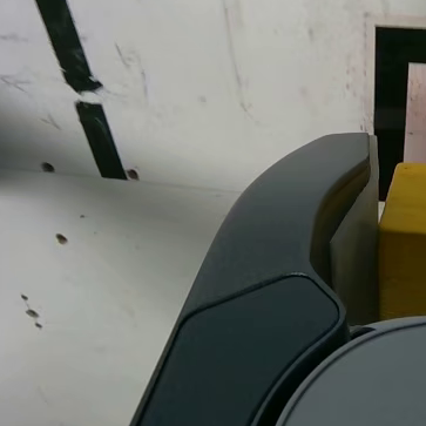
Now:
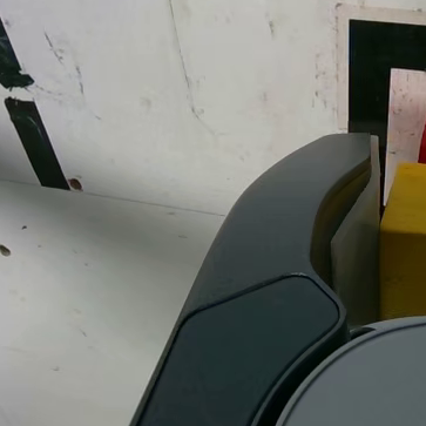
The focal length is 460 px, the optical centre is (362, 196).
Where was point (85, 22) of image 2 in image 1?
[152, 35]
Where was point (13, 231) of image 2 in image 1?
[71, 221]
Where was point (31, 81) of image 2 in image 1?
[100, 86]
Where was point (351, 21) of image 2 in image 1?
[377, 27]
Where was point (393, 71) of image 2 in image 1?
[411, 65]
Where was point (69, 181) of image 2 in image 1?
[127, 172]
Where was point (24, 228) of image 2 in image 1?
[81, 217]
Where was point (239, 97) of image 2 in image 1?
[282, 92]
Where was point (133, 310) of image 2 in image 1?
[177, 288]
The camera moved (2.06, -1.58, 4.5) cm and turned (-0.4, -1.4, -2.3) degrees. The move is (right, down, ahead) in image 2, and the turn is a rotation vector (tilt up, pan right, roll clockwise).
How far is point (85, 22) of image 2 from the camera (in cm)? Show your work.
In image 1: (152, 35)
Lens distortion: small
Corrected for the turn = (152, 35) rotated by (0.4, 1.4, 2.3) degrees = (172, 25)
Disparity in x = 172 − 85 = 87 px
Pixels from centre = 172 − 362 = -190 px
Depth = (focal length × move right − pixels from centre × move ahead) / disparity = (460 × 2.06 − (-190) × 4.5) / 87 = (947.6 − (-855)) / 87 = 1802.6 / 87 = 20.7 cm
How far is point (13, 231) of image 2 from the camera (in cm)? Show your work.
In image 1: (71, 221)
Lens distortion: too large to triangulate
Depth ≈ 29.8 cm
